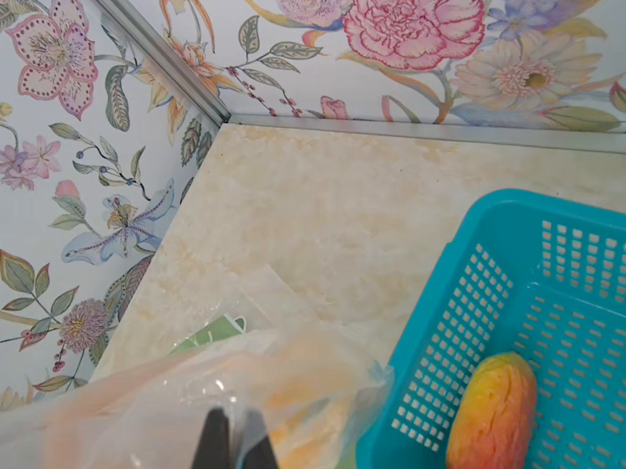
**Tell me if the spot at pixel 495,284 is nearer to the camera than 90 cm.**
Yep

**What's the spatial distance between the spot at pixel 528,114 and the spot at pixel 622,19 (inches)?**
About 5.7 in

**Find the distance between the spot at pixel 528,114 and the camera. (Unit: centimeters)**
About 52.2 cm

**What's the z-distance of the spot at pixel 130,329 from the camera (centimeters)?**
About 69.0 cm

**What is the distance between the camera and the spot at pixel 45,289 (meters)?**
About 0.641 m

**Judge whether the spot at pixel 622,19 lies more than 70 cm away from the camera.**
Nope

